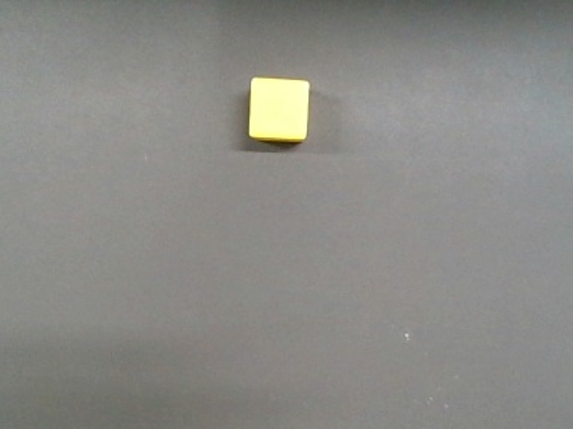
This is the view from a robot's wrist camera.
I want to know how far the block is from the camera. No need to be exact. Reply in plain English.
The distance from the camera to the block is 51 centimetres.

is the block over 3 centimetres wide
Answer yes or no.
yes

